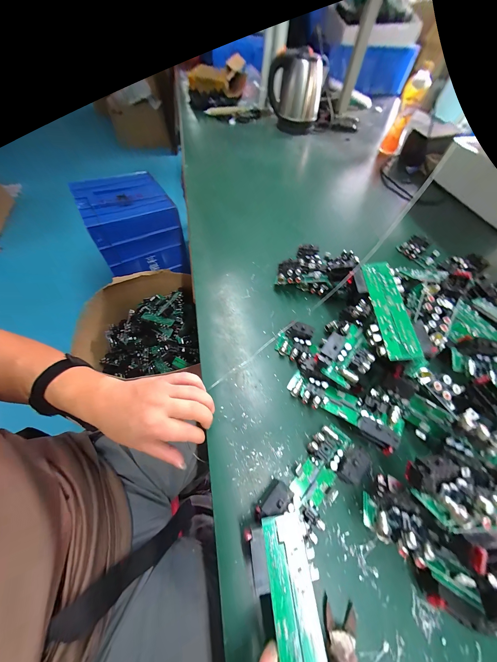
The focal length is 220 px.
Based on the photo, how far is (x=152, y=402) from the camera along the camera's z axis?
0.246 m

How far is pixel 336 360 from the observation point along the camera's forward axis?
299 mm

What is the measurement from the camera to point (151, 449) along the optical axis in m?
0.253

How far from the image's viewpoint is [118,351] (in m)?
1.000

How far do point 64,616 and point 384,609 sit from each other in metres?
0.322

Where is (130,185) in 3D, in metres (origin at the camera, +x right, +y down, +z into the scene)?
(-0.572, -0.703, 1.065)

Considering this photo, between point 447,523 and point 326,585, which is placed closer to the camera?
point 447,523

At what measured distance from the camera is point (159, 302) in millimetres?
1040

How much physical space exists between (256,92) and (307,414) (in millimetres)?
1198

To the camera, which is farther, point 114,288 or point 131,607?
point 114,288

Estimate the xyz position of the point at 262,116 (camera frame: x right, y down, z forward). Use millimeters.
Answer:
(59, -881, 904)

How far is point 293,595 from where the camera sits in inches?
7.23

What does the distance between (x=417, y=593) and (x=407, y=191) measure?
884 millimetres

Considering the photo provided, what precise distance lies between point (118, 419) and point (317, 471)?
0.787ft

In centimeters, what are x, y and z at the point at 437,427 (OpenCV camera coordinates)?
(23.8, 12.2, 27.7)

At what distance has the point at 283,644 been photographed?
6.74 inches

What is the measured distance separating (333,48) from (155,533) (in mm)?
1667

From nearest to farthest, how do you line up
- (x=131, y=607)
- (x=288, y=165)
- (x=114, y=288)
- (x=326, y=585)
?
(x=326, y=585), (x=131, y=607), (x=288, y=165), (x=114, y=288)

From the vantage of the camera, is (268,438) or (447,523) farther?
(268,438)

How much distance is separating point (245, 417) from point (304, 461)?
0.090m

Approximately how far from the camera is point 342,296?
1.368ft

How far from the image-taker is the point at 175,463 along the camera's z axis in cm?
26.4

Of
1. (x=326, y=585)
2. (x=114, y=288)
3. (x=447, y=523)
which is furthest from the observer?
(x=114, y=288)
